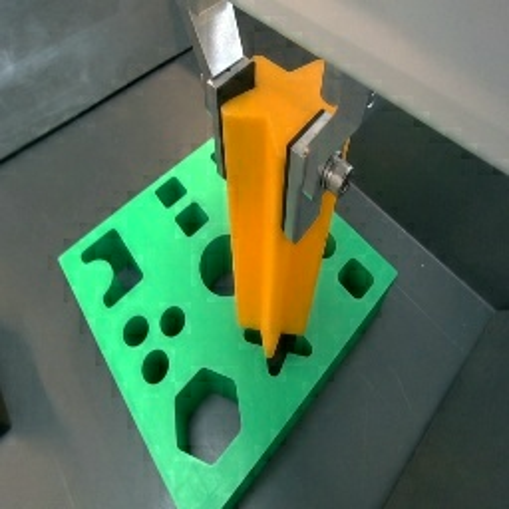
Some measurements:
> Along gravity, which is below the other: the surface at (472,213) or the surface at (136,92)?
the surface at (136,92)
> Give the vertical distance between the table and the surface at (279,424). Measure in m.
0.049m
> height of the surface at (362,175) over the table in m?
0.018m
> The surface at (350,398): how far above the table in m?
0.000m
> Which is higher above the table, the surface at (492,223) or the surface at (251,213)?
the surface at (251,213)
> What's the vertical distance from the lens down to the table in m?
0.291m
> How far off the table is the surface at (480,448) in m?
0.039m
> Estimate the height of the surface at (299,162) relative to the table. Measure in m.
0.214m
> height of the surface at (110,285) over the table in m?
0.049m
